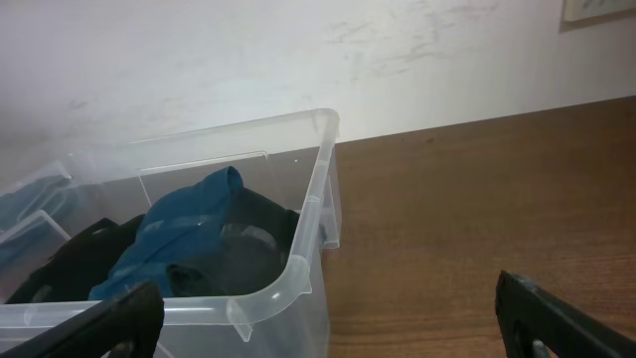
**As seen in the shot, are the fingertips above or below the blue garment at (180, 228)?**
below

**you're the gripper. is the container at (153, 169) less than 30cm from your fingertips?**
nope

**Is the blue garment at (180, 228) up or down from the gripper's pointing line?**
down

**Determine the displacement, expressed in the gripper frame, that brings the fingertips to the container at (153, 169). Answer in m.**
left 0.227, then down 0.103, then forward 0.336

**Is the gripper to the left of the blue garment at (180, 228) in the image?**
nope

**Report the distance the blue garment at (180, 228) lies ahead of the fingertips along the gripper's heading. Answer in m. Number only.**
0.210

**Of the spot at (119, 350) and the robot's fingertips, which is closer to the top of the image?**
the robot's fingertips

